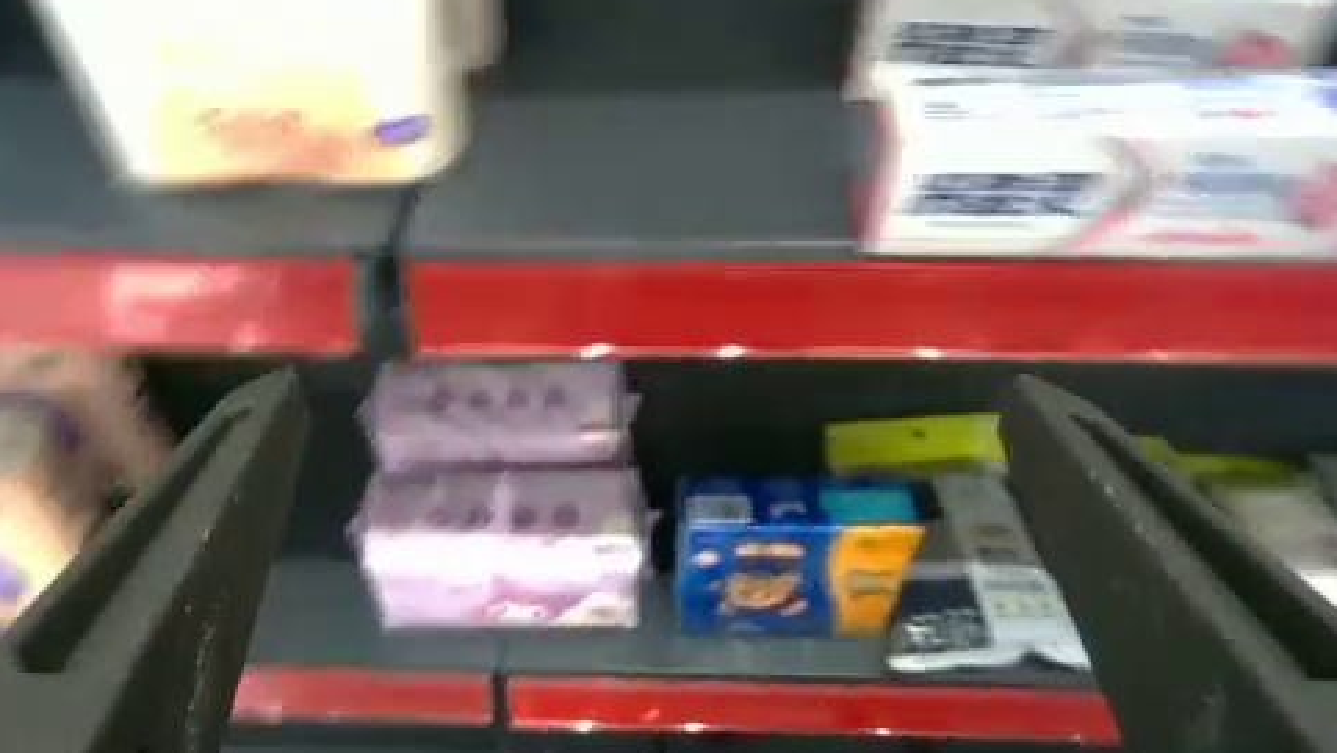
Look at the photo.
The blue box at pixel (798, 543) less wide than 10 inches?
yes
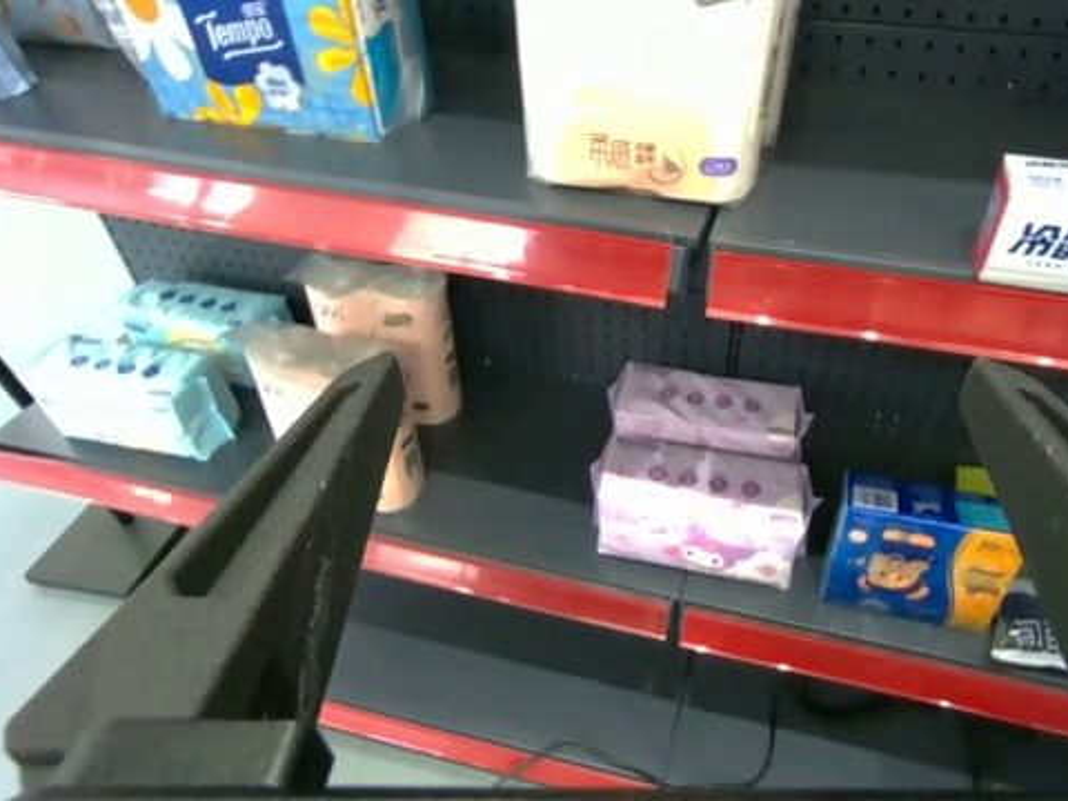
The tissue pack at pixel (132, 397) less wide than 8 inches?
yes
